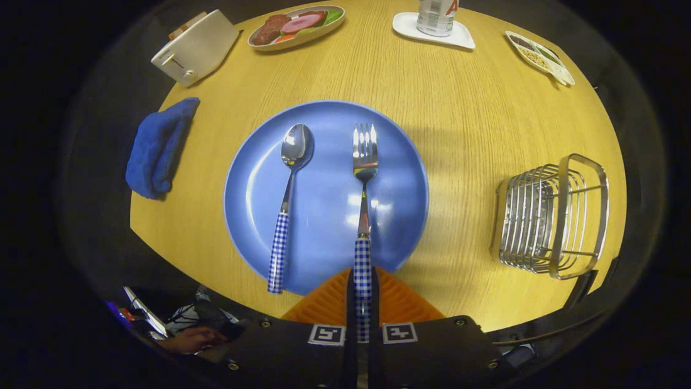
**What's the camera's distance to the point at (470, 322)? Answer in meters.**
0.057 meters

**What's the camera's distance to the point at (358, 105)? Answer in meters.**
0.186 meters

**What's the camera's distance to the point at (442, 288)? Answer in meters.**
0.175 meters

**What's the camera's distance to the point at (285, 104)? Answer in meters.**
0.238 meters

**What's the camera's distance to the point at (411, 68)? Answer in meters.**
0.209 meters

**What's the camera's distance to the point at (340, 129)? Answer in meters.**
0.207 meters

